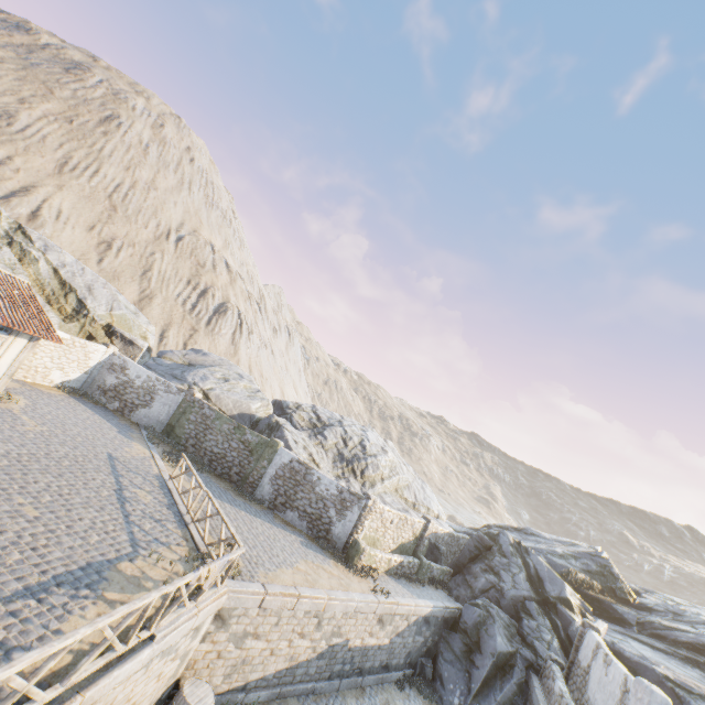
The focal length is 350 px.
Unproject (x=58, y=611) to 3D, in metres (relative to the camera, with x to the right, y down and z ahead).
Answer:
(-5.63, 4.98, 6.77)

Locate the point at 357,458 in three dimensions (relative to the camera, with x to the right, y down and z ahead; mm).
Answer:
(375, 8034, 26641)

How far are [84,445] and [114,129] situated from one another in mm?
63553

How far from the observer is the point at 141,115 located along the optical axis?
65.1 m

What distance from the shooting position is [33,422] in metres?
14.0

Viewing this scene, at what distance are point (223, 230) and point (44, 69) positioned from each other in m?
34.0

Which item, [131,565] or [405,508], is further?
[405,508]

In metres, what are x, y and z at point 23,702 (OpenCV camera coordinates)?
(-4.77, 5.07, 5.11)

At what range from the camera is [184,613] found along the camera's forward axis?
8.23 meters

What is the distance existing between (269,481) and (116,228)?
4520 centimetres

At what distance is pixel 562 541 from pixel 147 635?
3044 cm

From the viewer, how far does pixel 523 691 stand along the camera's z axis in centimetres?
1585

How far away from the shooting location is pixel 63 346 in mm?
19094

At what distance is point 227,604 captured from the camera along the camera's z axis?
10.1 m

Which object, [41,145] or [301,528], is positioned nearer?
[301,528]

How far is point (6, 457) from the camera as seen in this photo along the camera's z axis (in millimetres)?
10711

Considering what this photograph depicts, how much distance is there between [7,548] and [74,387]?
51.8ft

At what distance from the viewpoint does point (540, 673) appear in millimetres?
15812

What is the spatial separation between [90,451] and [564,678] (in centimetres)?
2246

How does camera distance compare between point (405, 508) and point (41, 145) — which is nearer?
point (405, 508)

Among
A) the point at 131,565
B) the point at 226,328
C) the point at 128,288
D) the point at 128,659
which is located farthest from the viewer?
the point at 226,328

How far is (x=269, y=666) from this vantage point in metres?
11.5

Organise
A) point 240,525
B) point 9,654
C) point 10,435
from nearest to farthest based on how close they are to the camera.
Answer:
point 9,654
point 10,435
point 240,525
